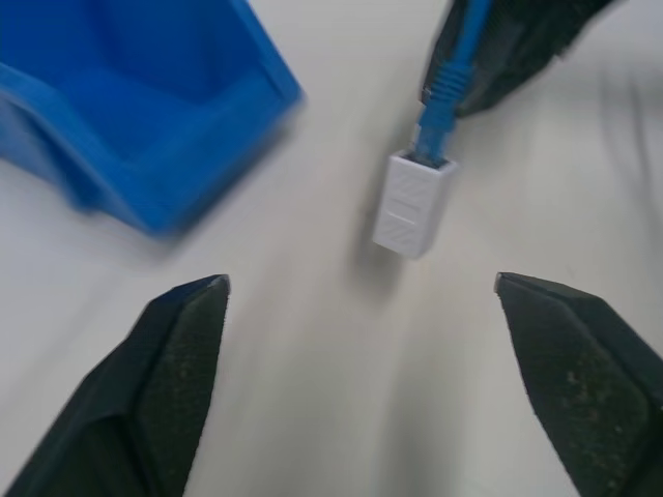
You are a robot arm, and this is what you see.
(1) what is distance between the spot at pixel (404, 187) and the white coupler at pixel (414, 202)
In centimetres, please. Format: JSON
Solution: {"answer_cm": 0.6}
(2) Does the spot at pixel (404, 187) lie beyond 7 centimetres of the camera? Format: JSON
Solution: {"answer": true}
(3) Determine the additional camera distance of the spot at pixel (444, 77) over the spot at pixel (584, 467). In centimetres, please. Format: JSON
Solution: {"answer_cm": 5.8}
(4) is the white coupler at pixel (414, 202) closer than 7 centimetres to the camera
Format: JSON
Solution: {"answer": false}
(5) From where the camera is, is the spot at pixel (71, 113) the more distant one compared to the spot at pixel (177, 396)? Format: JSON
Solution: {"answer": true}
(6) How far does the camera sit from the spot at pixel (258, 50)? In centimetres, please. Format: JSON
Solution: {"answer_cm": 21.4}
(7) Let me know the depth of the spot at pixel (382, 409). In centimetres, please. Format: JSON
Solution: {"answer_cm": 16.3}
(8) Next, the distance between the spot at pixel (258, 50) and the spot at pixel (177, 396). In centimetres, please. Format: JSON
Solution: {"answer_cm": 19.6}
